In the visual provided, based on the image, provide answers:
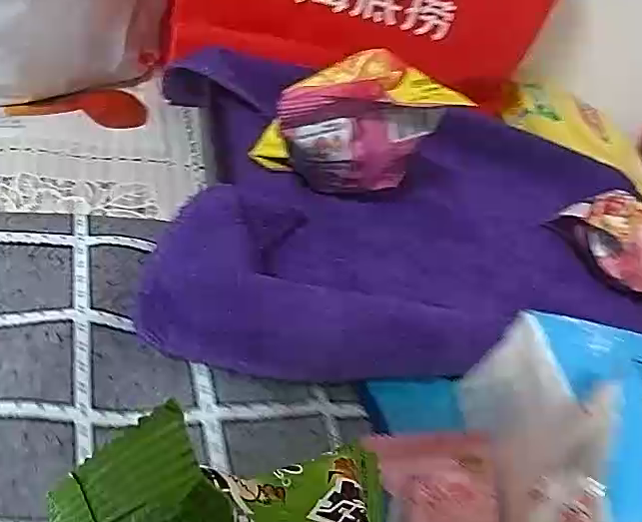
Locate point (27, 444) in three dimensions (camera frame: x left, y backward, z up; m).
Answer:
(0.088, -0.164, -0.053)

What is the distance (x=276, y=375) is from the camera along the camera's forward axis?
21.1cm

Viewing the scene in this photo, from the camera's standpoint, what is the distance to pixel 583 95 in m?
0.560

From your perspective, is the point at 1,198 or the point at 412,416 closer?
the point at 412,416

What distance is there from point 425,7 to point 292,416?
273 millimetres

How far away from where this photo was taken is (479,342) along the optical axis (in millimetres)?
229

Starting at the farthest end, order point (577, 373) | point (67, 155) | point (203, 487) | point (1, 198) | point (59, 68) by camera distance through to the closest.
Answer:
point (59, 68) > point (67, 155) > point (1, 198) > point (577, 373) > point (203, 487)

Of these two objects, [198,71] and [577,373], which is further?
[198,71]

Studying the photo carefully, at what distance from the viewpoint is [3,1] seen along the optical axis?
0.259 metres

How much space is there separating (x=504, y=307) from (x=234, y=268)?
157 mm

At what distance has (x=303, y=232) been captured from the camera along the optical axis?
0.933 feet

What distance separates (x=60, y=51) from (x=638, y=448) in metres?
0.326

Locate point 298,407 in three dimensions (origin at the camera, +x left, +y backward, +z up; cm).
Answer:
(0.8, -21.0, -5.1)

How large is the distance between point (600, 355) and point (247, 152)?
0.649 feet

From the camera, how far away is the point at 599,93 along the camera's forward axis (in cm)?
56.2

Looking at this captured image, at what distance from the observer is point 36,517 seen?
149 mm

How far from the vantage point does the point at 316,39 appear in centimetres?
36.3
